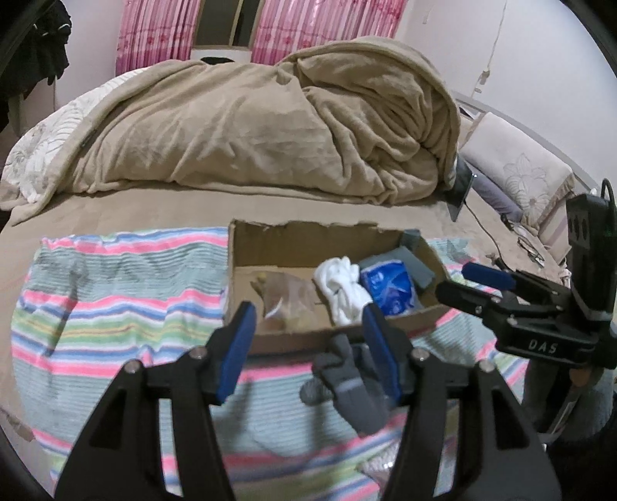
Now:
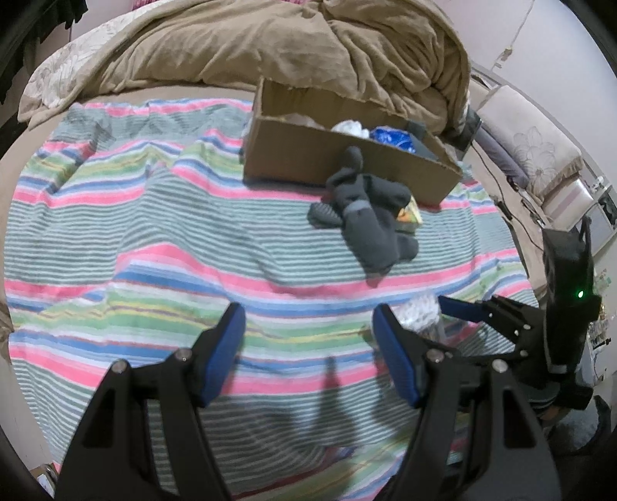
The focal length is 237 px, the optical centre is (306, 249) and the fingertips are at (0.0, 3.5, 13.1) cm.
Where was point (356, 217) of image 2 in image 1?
[347, 396]
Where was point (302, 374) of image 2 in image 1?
out of view
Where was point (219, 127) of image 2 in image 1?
[197, 282]
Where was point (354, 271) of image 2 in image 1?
[347, 434]
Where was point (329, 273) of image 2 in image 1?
[324, 440]
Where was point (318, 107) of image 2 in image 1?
[300, 241]
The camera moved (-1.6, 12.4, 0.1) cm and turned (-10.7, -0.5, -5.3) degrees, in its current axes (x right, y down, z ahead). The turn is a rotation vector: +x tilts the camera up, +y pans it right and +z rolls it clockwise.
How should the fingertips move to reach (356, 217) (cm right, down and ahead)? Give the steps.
In image 1: (347, 396)
Lens distortion: too large to triangulate
Depth by eye ≈ 19.5 cm
Right of the camera = (x − centre x) × depth / focal length = (356 − 306) × 19.5 / 237 = 4.1 cm
Down from the camera = (y − centre y) × depth / focal length = (217 − 249) × 19.5 / 237 = -2.6 cm
Offset = (right, down, depth) − fingertips = (4.1, -2.6, 19.5) − (0.0, 3.5, 13.1) = (4.1, -6.1, 6.4) cm
Between the fingers? no
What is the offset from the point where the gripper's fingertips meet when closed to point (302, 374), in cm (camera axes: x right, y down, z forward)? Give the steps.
In image 1: out of view, so can't triangulate
Depth by eye ≈ 15.3 cm
Right of the camera ≈ -0.3 cm
Down from the camera ≈ 9.0 cm
Offset = (right, down, depth) − fingertips = (-0.3, 9.0, 15.3) − (0.0, 3.5, 13.1) = (-0.3, 5.5, 2.2) cm
Between the fingers? no
